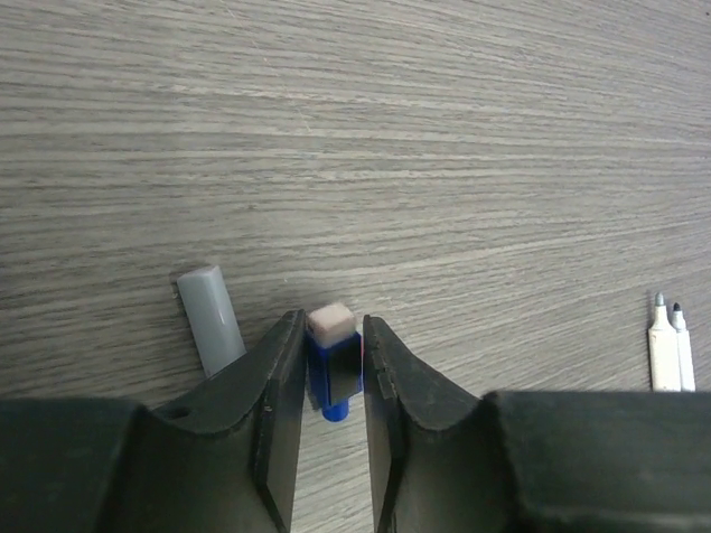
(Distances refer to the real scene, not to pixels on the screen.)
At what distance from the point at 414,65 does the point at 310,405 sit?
0.415 feet

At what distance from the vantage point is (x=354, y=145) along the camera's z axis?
0.164 m

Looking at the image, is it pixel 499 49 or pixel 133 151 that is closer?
pixel 133 151

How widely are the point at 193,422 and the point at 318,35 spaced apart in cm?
13.2

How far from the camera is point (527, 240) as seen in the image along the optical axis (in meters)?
0.215

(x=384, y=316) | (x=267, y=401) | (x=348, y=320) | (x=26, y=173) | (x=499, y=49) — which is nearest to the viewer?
(x=267, y=401)

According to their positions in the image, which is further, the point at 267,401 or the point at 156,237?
the point at 156,237

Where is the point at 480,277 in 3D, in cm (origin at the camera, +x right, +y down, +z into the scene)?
(5.1, 0.4, 19.9)

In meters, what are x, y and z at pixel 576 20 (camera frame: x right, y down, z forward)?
(0.106, -0.118, 0.235)

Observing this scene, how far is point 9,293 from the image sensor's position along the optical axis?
0.110 metres

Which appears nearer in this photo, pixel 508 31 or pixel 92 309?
pixel 92 309

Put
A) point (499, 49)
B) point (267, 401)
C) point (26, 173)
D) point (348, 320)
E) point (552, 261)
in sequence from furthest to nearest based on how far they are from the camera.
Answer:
point (552, 261) > point (499, 49) > point (348, 320) > point (26, 173) > point (267, 401)

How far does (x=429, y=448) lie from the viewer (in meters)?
0.045

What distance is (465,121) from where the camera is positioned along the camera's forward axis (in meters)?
0.193

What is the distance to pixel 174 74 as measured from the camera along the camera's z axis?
131mm

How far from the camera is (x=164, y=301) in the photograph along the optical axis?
13.0 cm

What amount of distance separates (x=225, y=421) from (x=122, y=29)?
10.9 cm

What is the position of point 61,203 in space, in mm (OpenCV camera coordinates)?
(-72, -16, 116)

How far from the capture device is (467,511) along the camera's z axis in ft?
0.143

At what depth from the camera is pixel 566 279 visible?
23.1 centimetres

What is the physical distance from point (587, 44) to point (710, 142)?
142 mm

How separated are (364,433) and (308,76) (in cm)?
12.1

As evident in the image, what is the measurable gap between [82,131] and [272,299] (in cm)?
6.8
